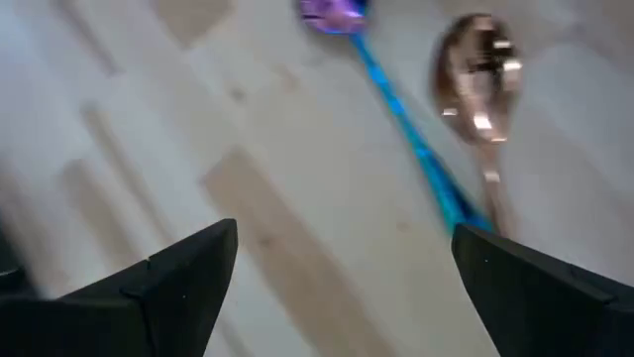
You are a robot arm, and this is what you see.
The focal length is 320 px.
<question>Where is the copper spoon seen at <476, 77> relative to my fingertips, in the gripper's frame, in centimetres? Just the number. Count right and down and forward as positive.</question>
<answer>(6.5, -4.8, 6.5)</answer>
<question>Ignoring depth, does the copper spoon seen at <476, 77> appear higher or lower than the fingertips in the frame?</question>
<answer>Higher.</answer>
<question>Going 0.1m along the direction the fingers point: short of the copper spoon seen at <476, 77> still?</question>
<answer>Nope.</answer>
